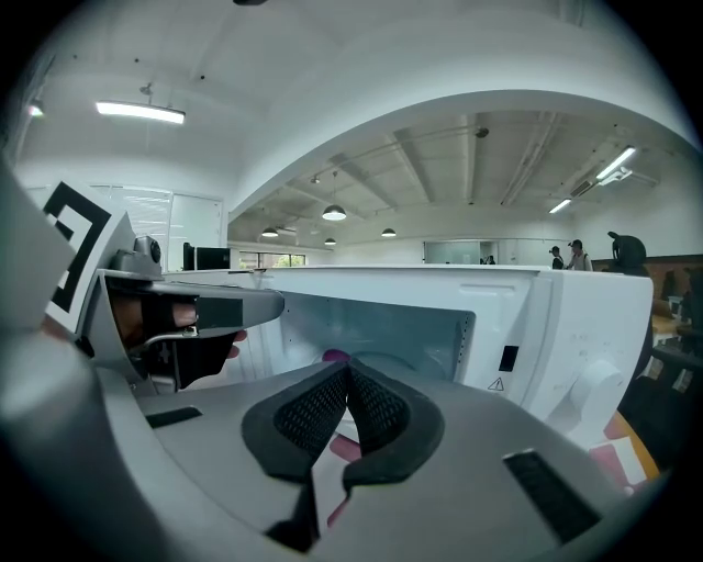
[request] How far apart, point to point, are pixel <268, 141> and pixel <263, 249> in m? Answer in a sentence.
[reply] The actual distance between pixel <268, 141> and pixel <263, 249> is close to 3.82m.
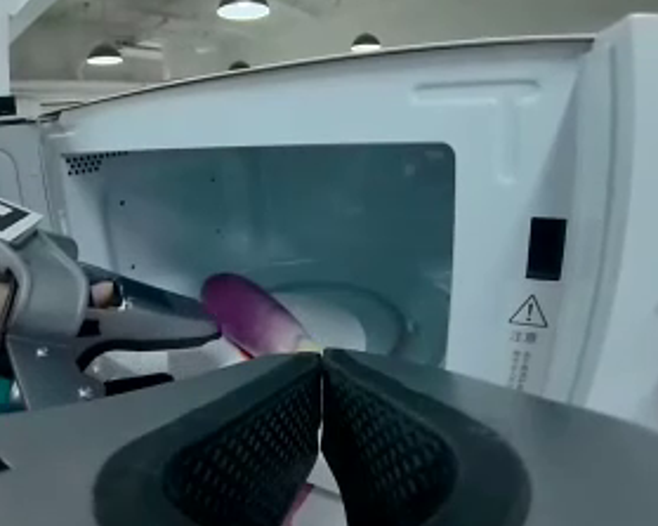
[request] How far apart, point to point, are pixel <274, 104> and pixel <79, 187> in m? Answer in a sentence.
[reply] The actual distance between pixel <274, 104> and pixel <79, 187> is close to 0.21m.
